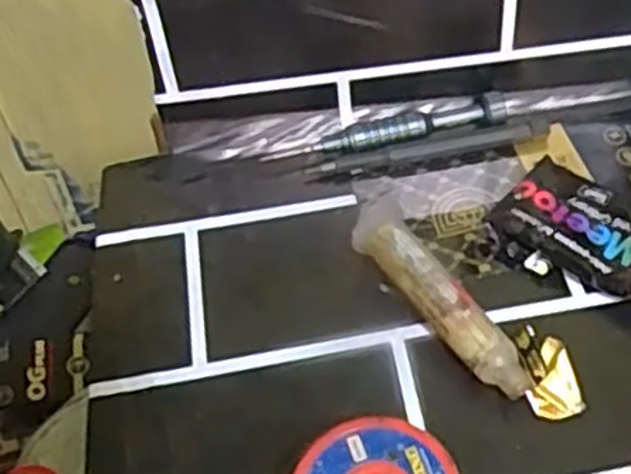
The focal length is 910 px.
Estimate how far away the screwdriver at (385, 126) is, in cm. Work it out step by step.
Opposite edges: (263, 157), (509, 104)
True span parallel to the image plane ≈ 11.5 cm
Span in the image = √((509 - 263)² + (157 - 104)²) = 252 px
Distance = focal length × true span / span in the image = 910 × 11.5 / 252 = 41.5 cm
